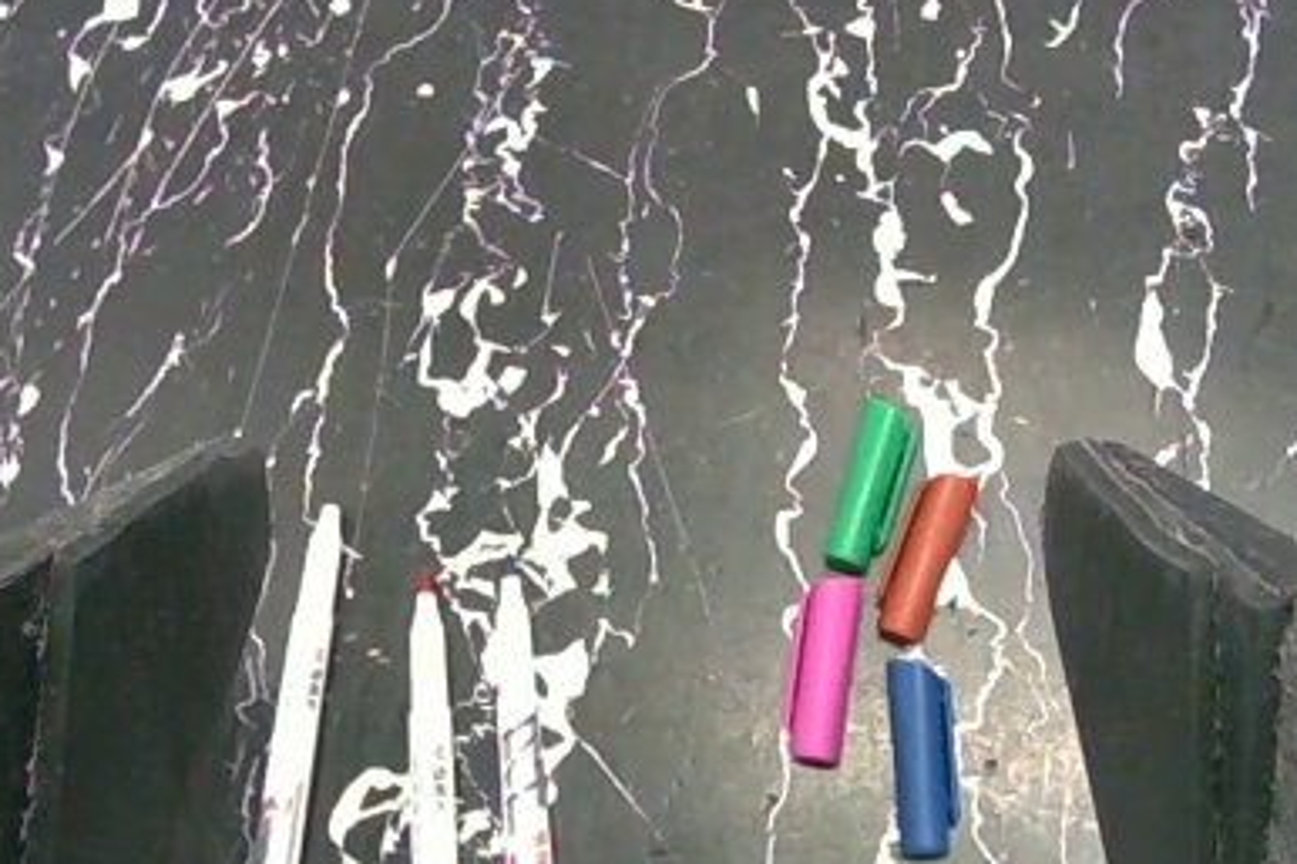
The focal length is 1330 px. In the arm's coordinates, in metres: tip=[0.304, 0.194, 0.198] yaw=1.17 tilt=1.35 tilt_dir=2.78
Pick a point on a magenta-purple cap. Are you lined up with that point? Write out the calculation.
Magenta-purple cap: pixel (831, 613)
Going straight down, the gripper lands at: (823, 723)
Error right in the picture ≈ 0.003 m
Error up in the picture ≈ 0.025 m
Picture right, in the arm's axes = (cos(yaw), sin(yaw)) = (cos(1.17), sin(1.17)) = (0.390, 0.921)
Picture up, in the arm's axes = (-sin(yaw), cos(yaw)) = (-0.921, 0.390)
Move = error right * picture right + error up * picture up = 0.003 * (0.390, 0.921) + 0.025 * (-0.921, 0.390) = (-0.022, 0.013) m
New position = tip + move = (0.304, 0.194) + (-0.022, 0.013) = (0.282, 0.207) m
Distance to move = sqrt((-0.022)^2 + 0.013^2) = 0.026 m
Lined up (within 0.02 m)? 0.026 >= 0.02, so no
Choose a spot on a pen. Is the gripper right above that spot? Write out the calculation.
Pen: pixel (287, 805)
Going straight down, the gripper lands at: (823, 723)
Error right in the picture ≈ -0.128 m
Error up in the picture ≈ -0.013 m
Picture right, in the arm's axes = (cos(yaw), sin(yaw)) = (cos(1.17), sin(1.17)) = (0.390, 0.921)
Picture up, in the arm's axes = (-sin(yaw), cos(yaw)) = (-0.921, 0.390)
Move = error right * picture right + error up * picture up = -0.128 * (0.390, 0.921) + (-0.013) * (-0.921, 0.390) = (-0.038, -0.123) m
New position = tip + move = (0.304, 0.194) + (-0.038, -0.123) = (0.266, 0.071) m
Distance to move = sqrt((-0.038)^2 + (-0.123)^2) = 0.129 m
Lined up (within 0.02 m)? 0.129 >= 0.02, so no
